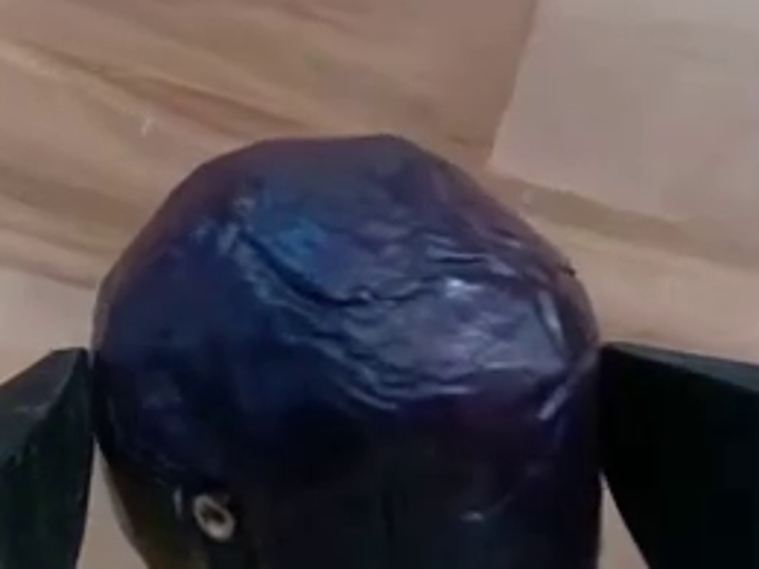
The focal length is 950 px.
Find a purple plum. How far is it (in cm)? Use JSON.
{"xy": [348, 412], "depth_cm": 8.9}
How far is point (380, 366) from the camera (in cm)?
8.9
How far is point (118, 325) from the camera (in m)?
0.102
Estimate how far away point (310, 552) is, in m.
0.093
